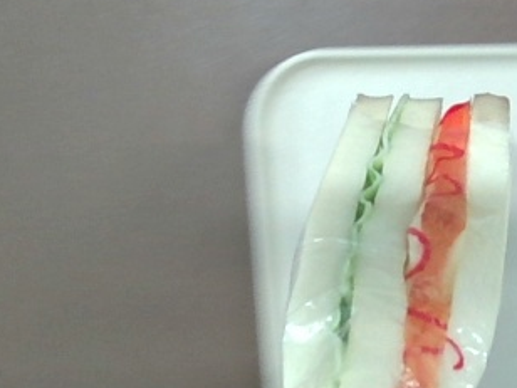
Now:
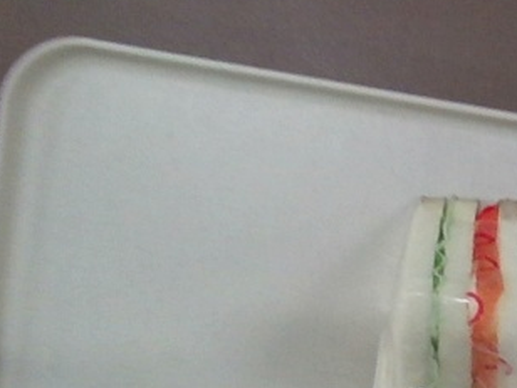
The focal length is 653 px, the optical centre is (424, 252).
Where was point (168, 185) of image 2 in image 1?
hidden
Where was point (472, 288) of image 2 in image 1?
moved
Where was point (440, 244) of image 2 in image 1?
moved
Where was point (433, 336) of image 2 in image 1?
moved
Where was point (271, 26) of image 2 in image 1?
[498, 6]
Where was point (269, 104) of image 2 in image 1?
[509, 86]
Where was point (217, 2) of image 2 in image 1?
out of view
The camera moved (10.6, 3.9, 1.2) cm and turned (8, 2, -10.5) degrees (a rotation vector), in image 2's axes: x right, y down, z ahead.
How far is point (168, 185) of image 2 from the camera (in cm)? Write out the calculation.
Same point in image 1: hidden, so can't triangulate
Depth ~ 28.8 cm
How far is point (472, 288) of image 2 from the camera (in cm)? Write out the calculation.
Same point in image 1: it moved, so can't triangulate
Depth ~ 24.4 cm
